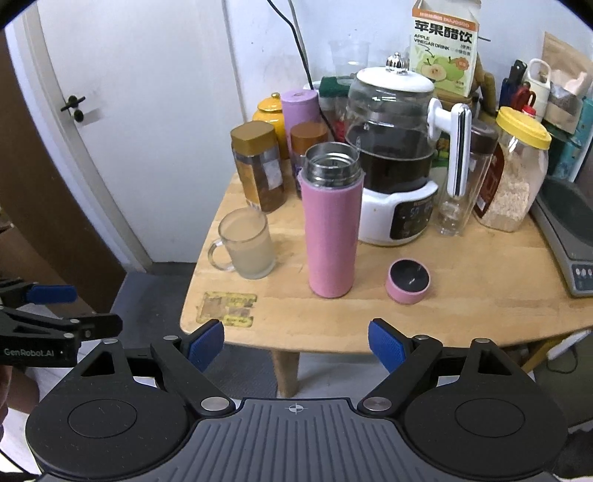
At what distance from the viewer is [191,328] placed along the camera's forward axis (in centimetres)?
36.2

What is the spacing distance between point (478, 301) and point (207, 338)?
0.395 meters

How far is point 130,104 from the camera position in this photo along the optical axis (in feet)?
2.054

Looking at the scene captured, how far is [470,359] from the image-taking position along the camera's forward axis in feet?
0.231

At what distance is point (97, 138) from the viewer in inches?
28.32

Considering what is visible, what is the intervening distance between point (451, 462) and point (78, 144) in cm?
115.7

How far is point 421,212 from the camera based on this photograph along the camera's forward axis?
37.0 cm

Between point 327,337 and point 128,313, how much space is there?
1.118 meters

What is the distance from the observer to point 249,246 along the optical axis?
0.350 metres

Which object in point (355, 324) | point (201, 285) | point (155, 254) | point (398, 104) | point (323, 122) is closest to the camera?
point (398, 104)

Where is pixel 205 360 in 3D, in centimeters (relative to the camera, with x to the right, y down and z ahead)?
(-3.8, 4.2, 10.3)

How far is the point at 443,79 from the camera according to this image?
1.087 feet

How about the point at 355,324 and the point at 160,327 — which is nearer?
the point at 355,324

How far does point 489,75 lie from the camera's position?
14.22 inches

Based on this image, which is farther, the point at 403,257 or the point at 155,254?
the point at 155,254

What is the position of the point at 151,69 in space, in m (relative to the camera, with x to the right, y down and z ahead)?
(-0.395, -0.504, 0.542)

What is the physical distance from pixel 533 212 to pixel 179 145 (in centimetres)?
96.4
